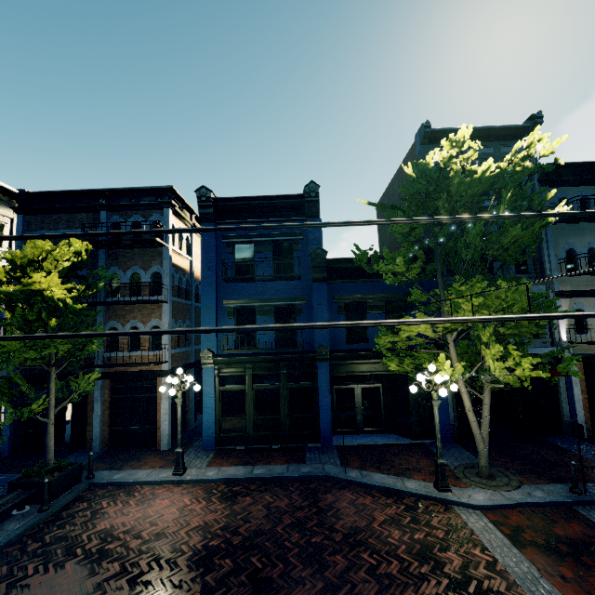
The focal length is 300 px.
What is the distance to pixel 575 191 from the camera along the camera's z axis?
1416 cm

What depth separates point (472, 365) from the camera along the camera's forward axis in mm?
10711

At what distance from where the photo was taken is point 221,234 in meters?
13.9

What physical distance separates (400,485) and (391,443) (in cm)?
350

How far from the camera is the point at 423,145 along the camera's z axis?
14.3 meters

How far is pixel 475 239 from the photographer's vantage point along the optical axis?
8.70 m

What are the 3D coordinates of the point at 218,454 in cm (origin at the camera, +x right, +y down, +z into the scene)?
(-324, 646, 1227)

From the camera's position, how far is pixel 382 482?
951 cm

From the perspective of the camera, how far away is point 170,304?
13.8 meters

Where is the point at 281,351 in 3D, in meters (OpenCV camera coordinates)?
(-0.72, 2.41, 13.20)

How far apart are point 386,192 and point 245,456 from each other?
17890mm

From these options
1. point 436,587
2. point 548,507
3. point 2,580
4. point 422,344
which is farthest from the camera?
point 422,344

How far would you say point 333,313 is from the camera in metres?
13.5

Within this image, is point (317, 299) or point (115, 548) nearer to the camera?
point (115, 548)

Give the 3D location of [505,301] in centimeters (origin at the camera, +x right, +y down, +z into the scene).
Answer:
(648, 13, 927)

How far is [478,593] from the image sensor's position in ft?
18.4

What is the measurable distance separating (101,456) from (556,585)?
49.1 feet

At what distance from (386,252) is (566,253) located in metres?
10.7

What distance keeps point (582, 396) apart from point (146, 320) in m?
19.5

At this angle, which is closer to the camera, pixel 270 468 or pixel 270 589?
pixel 270 589

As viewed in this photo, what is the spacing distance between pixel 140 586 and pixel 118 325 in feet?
33.4

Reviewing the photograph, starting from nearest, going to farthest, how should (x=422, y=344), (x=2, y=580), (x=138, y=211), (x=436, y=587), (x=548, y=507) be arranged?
(x=436, y=587)
(x=2, y=580)
(x=548, y=507)
(x=422, y=344)
(x=138, y=211)

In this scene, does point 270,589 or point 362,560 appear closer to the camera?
point 270,589
